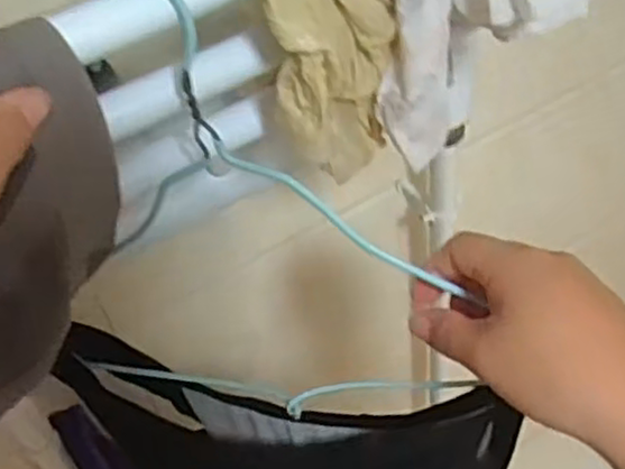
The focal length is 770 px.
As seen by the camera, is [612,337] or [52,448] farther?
[52,448]

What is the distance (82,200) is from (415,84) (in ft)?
0.535

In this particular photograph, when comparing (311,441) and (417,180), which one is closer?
(311,441)

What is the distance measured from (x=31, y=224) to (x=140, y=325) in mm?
555

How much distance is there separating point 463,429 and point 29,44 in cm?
34.3

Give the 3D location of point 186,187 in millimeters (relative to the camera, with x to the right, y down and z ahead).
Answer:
(-84, -32, 517)

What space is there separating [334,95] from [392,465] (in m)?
0.286

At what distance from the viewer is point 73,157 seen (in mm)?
320

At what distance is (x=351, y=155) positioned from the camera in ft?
1.360

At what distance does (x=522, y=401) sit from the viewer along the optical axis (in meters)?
0.320

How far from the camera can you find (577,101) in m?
0.806

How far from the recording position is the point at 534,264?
1.100ft

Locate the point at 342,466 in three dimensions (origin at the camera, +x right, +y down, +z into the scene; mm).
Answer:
(22, 169, 580)

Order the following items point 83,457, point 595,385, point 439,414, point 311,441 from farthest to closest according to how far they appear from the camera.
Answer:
point 83,457, point 311,441, point 439,414, point 595,385

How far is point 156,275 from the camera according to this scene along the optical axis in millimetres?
850

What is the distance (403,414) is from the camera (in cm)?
49.1

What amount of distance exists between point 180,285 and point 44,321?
480 millimetres

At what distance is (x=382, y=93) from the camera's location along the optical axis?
1.244 ft

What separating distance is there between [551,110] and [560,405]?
539 mm

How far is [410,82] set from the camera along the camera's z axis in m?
0.366

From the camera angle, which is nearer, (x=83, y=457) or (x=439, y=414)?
(x=439, y=414)

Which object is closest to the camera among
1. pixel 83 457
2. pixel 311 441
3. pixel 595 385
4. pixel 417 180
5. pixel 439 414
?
pixel 595 385

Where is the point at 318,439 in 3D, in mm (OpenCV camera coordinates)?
(4, 145, 563)
